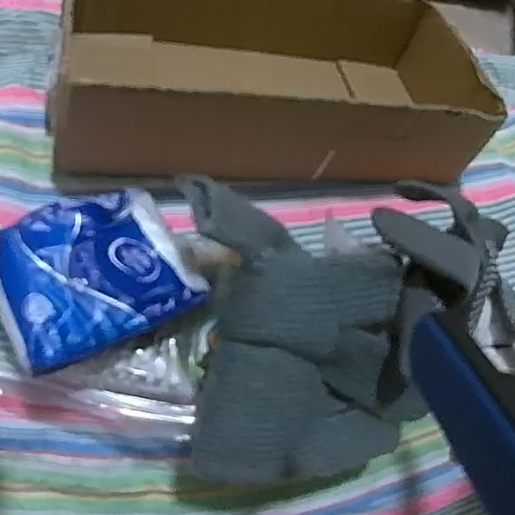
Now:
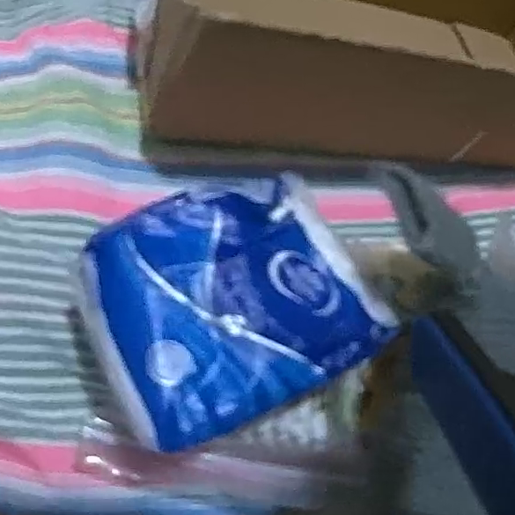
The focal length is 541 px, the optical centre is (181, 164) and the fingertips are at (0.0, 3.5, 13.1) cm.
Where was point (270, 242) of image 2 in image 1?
[112, 232]
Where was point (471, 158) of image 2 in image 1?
[337, 174]
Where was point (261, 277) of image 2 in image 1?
[102, 255]
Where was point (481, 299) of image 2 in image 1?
[267, 270]
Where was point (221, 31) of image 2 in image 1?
[85, 92]
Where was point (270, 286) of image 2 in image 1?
[108, 261]
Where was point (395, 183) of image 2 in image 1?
[196, 189]
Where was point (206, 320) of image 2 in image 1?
[62, 281]
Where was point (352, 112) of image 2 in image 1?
[206, 143]
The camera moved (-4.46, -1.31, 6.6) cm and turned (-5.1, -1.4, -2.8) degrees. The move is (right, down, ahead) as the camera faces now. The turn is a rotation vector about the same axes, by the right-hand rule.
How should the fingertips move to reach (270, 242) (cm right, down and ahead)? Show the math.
Same point in image 1: (112, 232)
Lens distortion: small
Corrected for the turn = (112, 232) rotated by (5.1, 1.4, 2.8) degrees = (124, 180)
Parallax in x = 124 − 270 = -146 px
Pixels from centre = 124 − 181 = -57 px
Depth = (focal length × move right − pixels from centre × move ahead) / parallax = (541 × (-4.46) − (-57) × 6.6) / (-146) = (-2412.86 − (-376.2)) / (-146) = -2036.66 / (-146) = 13.9 cm
Right of the camera = (x − centre x) × depth / focal length = (270 − 181) × 13.9 / 541 = 2.3 cm
Down from the camera = (y − centre y) × depth / focal length = (242 − 164) × 13.9 / 541 = 2.0 cm
Offset = (right, down, depth) − fingertips = (2.3, 2.0, 13.9) − (0.0, 3.5, 13.1) = (2.3, -1.5, 0.8) cm
Between the fingers? maybe
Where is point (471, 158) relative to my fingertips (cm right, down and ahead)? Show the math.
Same point in image 1: (337, 174)
Lens distortion: too large to triangulate
Depth ≈ 23.2 cm
Right of the camera ≈ 13.8 cm
Down from the camera ≈ -0.3 cm
Offset = (right, down, depth) − fingertips = (13.8, -0.3, 23.2) − (0.0, 3.5, 13.1) = (13.8, -3.8, 10.1) cm
Between the fingers? no
